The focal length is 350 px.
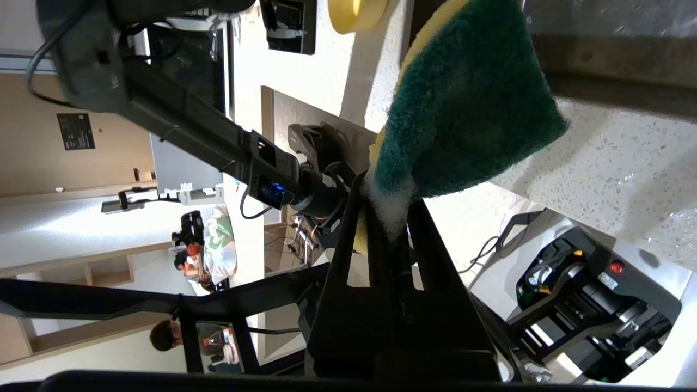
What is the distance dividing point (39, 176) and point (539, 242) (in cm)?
355.3

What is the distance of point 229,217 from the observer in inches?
71.64

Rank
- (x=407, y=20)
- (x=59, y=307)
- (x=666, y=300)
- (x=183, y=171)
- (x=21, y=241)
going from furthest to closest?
(x=21, y=241) → (x=183, y=171) → (x=666, y=300) → (x=407, y=20) → (x=59, y=307)

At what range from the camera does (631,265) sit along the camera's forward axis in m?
0.791

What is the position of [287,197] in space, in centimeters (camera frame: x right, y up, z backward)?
(-10.9, -0.4, -60.6)

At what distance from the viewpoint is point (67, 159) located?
284.3 centimetres

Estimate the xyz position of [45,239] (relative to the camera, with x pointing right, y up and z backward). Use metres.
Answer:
(-2.420, -0.359, -2.747)

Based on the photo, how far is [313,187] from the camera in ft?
2.113

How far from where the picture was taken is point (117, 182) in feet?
10.178

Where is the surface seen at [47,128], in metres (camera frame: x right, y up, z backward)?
(-2.360, 0.512, -2.697)

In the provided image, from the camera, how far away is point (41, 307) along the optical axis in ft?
0.705

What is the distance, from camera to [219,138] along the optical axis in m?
0.457

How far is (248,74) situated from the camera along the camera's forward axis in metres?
1.228

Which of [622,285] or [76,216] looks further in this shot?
[76,216]

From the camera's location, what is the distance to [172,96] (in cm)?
39.4

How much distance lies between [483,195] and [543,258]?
0.292 metres

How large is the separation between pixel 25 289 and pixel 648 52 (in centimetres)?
62.9

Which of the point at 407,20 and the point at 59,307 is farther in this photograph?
the point at 407,20

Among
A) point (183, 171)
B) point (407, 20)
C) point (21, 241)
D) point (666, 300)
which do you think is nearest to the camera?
point (407, 20)

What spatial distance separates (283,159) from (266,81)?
21.97 inches

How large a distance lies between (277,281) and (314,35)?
1.881ft

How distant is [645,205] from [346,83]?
48.9cm

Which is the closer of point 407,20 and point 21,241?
point 407,20
